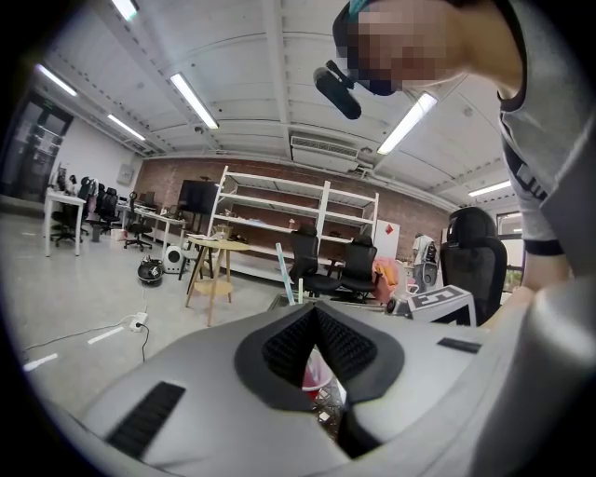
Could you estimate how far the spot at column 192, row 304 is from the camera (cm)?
Looks like 112.3 centimeters.

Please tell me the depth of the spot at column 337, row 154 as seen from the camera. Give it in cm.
227.3 centimeters or so.

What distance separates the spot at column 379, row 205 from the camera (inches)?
Maybe 113.9 inches.

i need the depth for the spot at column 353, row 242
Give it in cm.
It's 220.5 centimeters away.

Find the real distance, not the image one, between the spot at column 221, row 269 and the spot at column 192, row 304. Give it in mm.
About 1207 millimeters, straight-line.

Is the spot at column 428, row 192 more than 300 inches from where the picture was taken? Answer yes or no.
no

